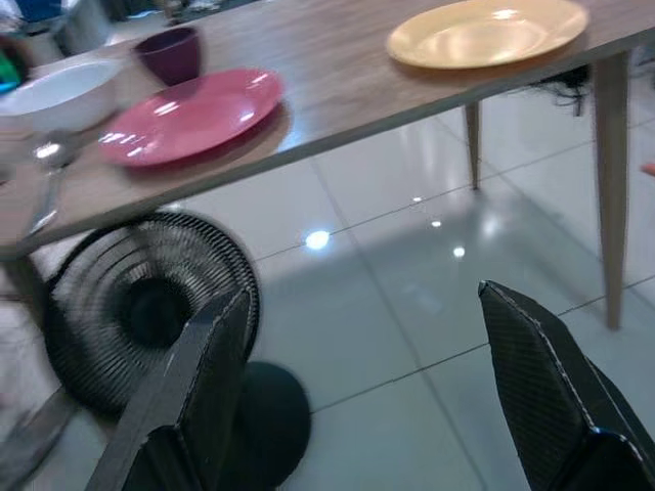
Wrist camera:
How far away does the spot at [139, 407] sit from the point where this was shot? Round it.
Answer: 7 cm
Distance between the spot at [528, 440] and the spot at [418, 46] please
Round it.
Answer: 46 cm
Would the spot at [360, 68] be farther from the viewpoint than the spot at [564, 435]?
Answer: yes
